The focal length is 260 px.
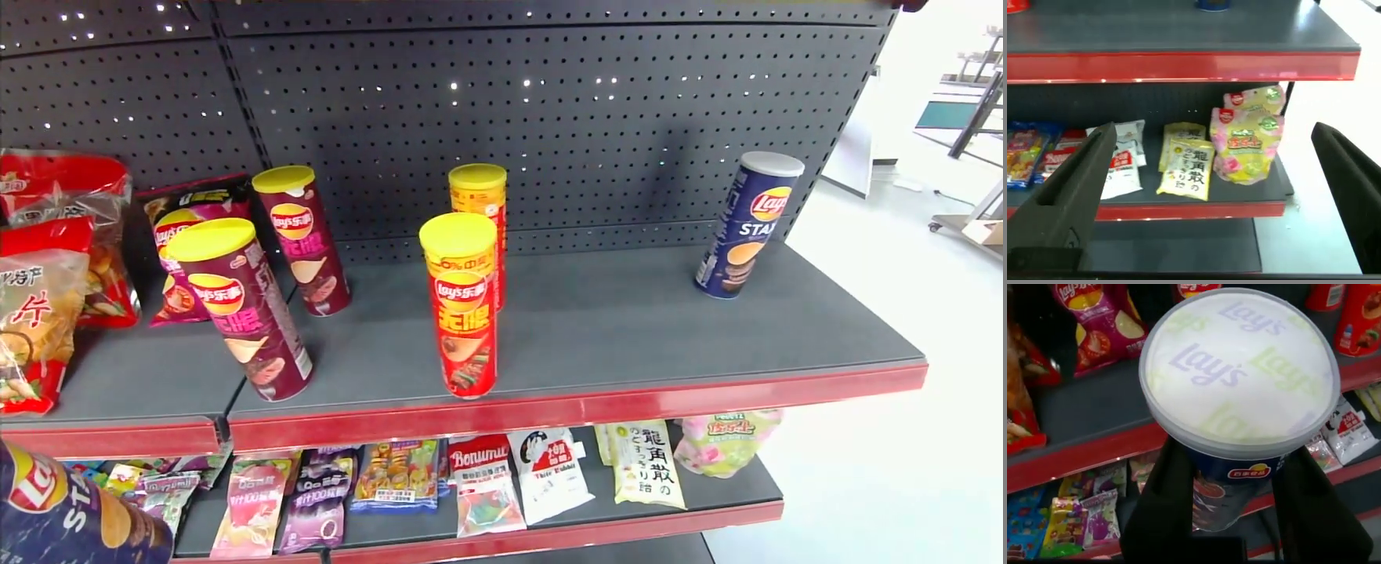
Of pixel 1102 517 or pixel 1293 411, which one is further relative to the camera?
pixel 1102 517

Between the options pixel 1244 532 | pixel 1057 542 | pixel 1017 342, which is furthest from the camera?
pixel 1244 532

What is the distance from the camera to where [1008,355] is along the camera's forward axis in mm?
418

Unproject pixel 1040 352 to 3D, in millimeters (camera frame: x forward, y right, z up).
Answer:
(486, -279, 130)

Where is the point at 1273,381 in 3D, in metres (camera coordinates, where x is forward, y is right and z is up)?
(0.073, 0.023, 0.012)

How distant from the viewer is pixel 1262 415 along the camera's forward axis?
2.69 inches

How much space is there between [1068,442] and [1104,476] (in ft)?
1.520

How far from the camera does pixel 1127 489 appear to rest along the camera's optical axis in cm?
77.2

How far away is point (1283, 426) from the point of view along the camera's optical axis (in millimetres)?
67

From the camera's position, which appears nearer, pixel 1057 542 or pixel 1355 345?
pixel 1355 345

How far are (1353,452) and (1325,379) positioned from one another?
74.6 centimetres

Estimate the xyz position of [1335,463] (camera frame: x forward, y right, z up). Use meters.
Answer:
(0.680, 0.396, -0.113)

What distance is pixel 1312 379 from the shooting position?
7.3 centimetres

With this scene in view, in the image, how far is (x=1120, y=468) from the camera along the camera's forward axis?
0.815 meters

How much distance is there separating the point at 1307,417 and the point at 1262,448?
0.016 m

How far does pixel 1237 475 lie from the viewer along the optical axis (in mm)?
82

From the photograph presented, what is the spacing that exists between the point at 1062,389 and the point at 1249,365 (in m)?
0.468

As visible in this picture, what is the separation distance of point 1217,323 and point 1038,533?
0.840 m

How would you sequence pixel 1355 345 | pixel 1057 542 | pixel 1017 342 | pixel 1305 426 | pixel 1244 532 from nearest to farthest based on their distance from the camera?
pixel 1305 426, pixel 1355 345, pixel 1017 342, pixel 1057 542, pixel 1244 532

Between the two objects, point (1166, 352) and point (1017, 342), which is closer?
point (1166, 352)

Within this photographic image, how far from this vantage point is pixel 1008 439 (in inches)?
14.95

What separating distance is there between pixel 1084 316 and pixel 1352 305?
15.86 inches

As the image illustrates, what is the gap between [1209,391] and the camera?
0.072 metres
